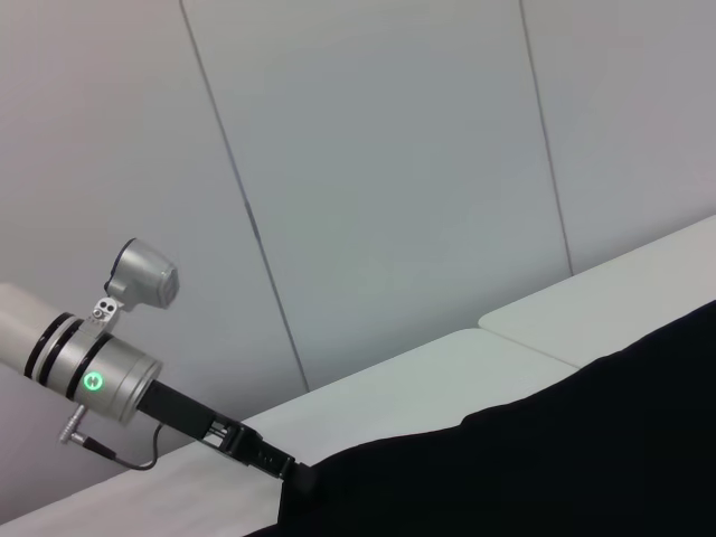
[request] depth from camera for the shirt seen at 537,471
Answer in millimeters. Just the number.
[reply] 514
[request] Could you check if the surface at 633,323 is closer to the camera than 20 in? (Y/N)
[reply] N
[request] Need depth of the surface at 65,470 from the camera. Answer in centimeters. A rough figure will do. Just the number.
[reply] 76
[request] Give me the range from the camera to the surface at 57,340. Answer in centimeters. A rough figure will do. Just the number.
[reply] 46
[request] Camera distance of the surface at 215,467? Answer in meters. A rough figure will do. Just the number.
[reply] 0.68
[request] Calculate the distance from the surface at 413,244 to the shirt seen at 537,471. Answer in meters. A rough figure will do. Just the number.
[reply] 0.39
